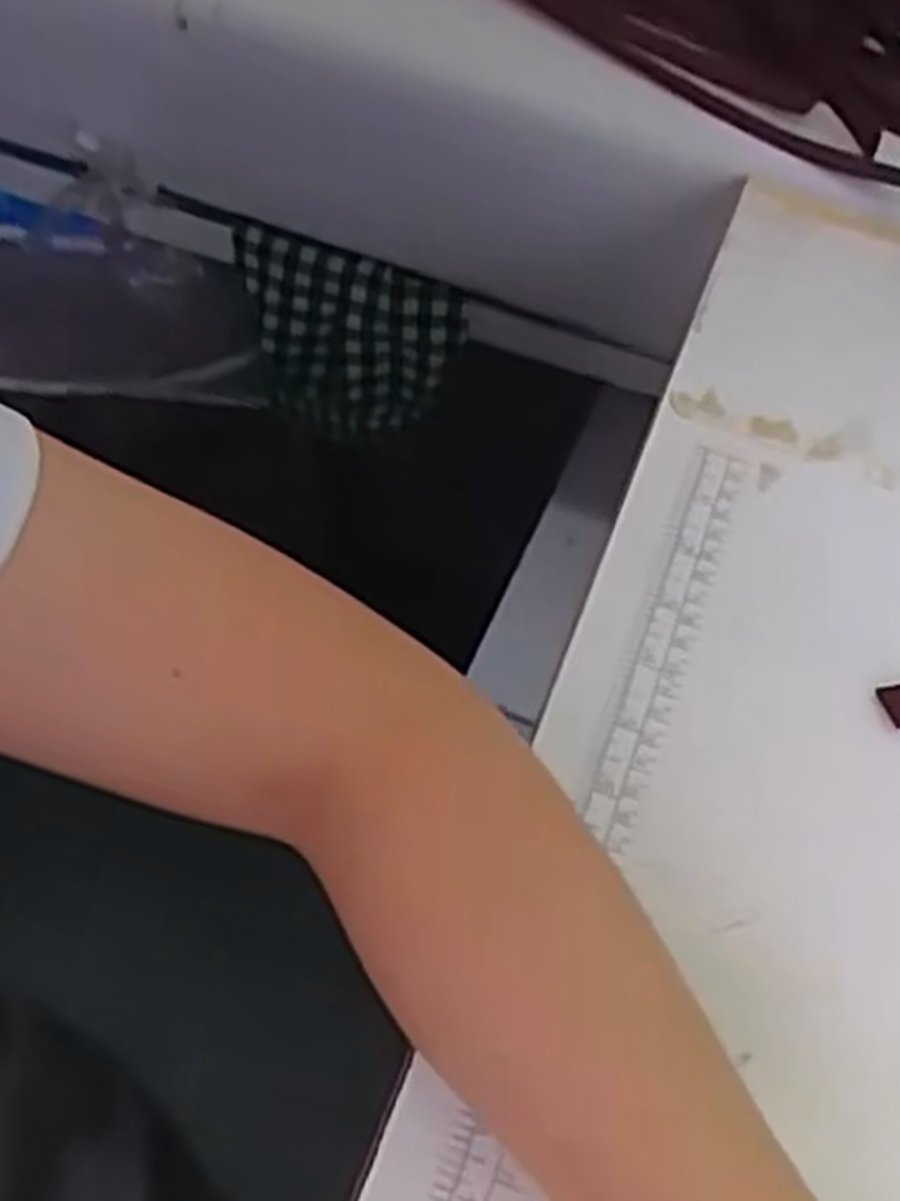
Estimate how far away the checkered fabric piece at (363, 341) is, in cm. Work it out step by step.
Opposite edges: (258, 328), (465, 328)
Physical size: about 12.6 cm
Apparent size = 465 - 258 = 207 px
Focal length: about 1240 px
Distance from the camera = focal length * physical size / apparent size = 1240 * 12.6 / 207 = 75.5 cm
